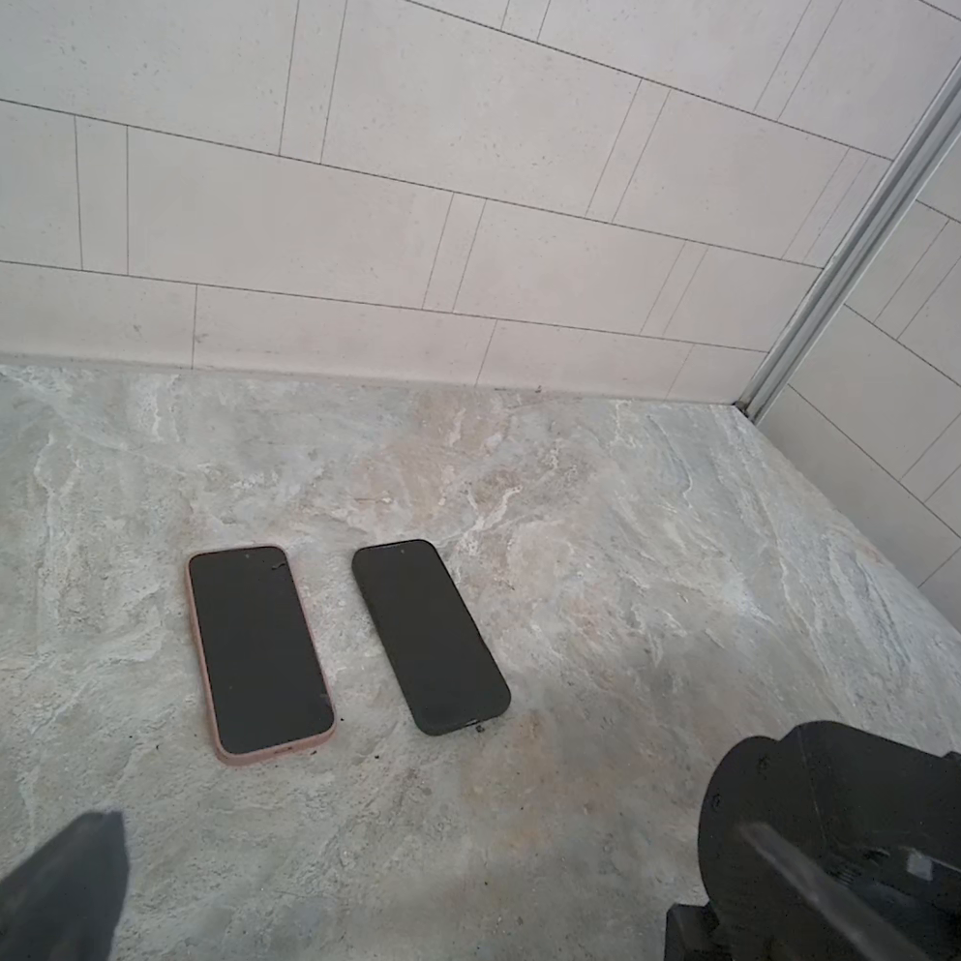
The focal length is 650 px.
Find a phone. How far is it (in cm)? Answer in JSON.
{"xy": [263, 679], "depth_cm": 40.8}
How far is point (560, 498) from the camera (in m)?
0.655
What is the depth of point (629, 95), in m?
0.635
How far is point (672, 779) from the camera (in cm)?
45.4
